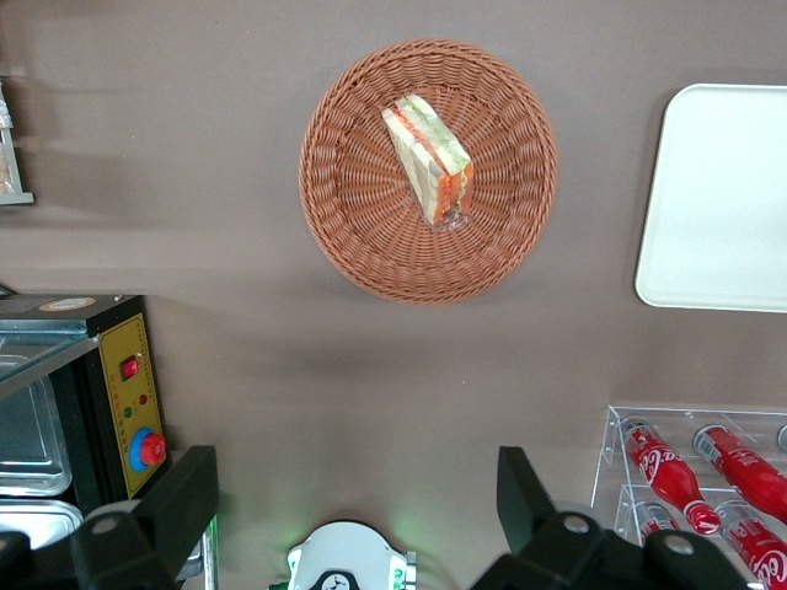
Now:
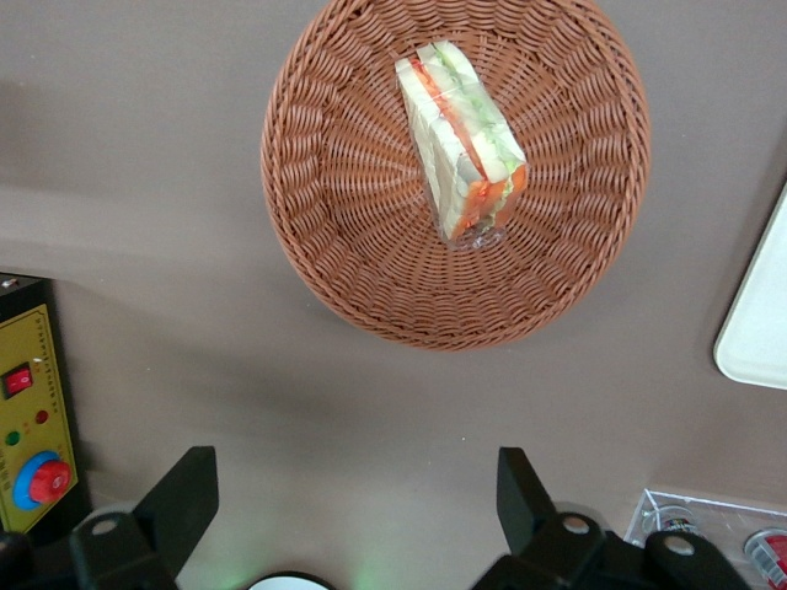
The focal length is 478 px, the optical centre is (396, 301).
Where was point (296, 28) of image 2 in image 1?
[313, 97]
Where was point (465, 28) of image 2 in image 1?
[425, 85]
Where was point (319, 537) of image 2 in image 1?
[360, 485]
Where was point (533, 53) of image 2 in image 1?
[471, 95]
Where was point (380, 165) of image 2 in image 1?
[379, 180]
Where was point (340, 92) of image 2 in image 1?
[346, 135]
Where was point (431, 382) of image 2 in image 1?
[433, 339]
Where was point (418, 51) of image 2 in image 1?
[396, 102]
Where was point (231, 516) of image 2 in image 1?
[288, 476]
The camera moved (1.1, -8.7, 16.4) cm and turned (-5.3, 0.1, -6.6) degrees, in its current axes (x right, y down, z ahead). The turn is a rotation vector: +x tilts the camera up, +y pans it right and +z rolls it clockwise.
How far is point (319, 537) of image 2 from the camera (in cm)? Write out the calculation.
Same point in image 1: (360, 485)
Lens distortion: small
With the camera's turn undone = (360, 485) rotated by (5.3, -0.1, 6.6) degrees = (342, 431)
Disparity in y = 431 − 537 = -106 px
Pixels from centre = 431 − 301 = 130 px
Depth = (focal length × move down − pixels from centre × move ahead) / disparity = (478 × (-8.7) − 130 × 16.4) / (-106) = (-4158.6 − 2132) / (-106) = -6290.6 / (-106) = 59.3 cm
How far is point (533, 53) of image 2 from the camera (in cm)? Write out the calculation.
Same point in image 1: (471, 95)
Lens distortion: small
With the camera's turn undone = (471, 95) rotated by (5.3, -0.1, 6.6) degrees = (500, 51)
Disparity in x = 500 − 533 = -33 px
Pixels from centre = 500 − 396 = 104 px
Depth = (focal length × move right − pixels from centre × move ahead) / disparity = (478 × 1.1 − 104 × 16.4) / (-33) = (525.8 − 1705.6) / (-33) = -1179.8 / (-33) = 35.8 cm
